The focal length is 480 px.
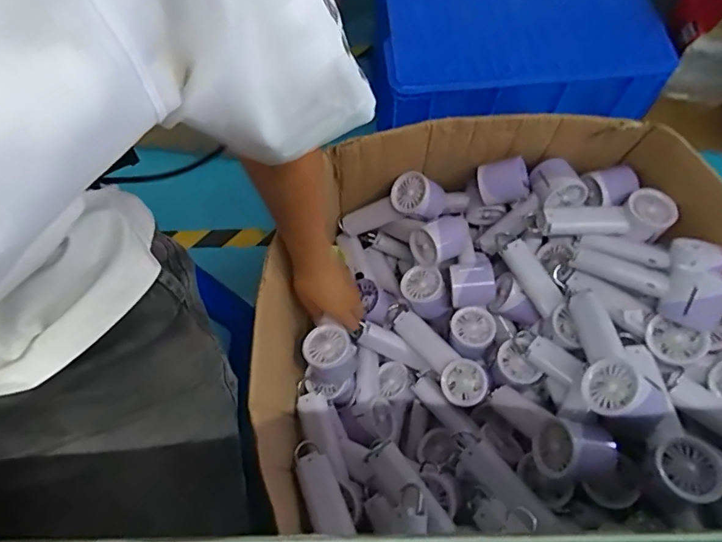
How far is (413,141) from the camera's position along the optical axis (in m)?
0.656

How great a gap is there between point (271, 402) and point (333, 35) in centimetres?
40.0

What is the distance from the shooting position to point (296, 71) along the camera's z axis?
0.930 feet

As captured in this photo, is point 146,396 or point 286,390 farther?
point 286,390

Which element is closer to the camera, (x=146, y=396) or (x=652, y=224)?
(x=146, y=396)

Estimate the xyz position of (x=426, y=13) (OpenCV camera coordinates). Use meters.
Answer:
(0.130, -0.515, 0.951)

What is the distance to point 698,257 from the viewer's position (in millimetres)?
593

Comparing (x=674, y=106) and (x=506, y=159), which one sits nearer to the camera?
(x=506, y=159)

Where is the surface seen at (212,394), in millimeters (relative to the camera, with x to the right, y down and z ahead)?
(-133, 111, 428)

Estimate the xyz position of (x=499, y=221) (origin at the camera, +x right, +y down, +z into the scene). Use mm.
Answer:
(219, -78, 753)

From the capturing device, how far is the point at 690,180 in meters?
0.601

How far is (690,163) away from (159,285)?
0.626m

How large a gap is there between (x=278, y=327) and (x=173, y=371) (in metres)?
0.194

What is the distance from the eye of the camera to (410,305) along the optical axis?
747 millimetres

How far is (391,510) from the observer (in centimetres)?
56.4

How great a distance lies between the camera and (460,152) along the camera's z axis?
0.680m

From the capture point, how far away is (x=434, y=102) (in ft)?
2.836

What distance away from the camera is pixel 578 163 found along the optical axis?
68.3 centimetres

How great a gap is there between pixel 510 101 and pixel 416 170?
0.290m

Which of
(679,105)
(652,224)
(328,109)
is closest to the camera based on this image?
(328,109)

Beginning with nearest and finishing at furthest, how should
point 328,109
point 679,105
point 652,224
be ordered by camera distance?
point 328,109 → point 652,224 → point 679,105

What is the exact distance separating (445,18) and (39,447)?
37.49 inches

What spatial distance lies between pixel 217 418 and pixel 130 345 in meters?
0.104
